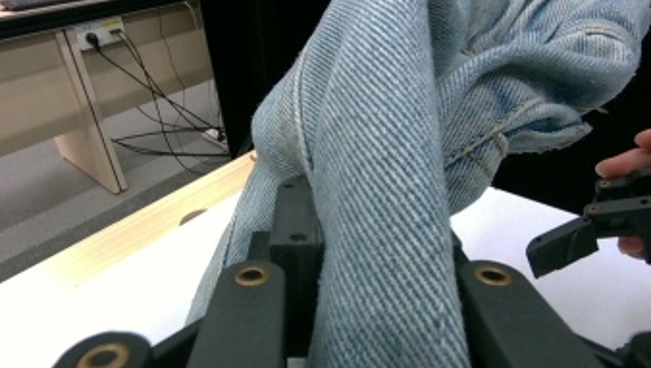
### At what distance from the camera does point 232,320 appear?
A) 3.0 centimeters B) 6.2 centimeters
B

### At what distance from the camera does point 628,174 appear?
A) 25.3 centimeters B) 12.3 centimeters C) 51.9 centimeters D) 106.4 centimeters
A

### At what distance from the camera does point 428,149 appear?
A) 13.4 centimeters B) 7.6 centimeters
B

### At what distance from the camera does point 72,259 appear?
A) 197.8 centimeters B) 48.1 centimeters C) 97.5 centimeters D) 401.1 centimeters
B

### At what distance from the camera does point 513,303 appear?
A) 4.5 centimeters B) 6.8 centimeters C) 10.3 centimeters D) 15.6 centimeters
B

